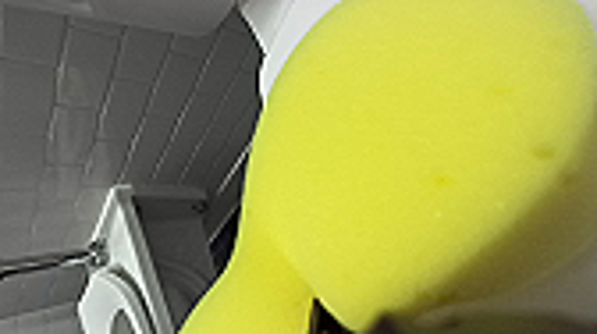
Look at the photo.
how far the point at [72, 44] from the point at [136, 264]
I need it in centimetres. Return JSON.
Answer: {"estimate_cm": 45.8}
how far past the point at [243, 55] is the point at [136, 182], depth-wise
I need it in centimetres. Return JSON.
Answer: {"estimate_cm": 13.9}
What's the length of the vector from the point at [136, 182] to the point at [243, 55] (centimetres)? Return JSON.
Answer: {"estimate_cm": 44.3}
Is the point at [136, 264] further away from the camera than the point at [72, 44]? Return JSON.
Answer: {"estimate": true}
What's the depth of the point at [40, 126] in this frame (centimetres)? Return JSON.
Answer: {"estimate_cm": 59.6}
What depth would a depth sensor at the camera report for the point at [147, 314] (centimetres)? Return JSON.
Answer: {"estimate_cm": 65.0}
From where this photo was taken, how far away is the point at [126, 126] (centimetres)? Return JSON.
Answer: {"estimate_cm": 68.5}
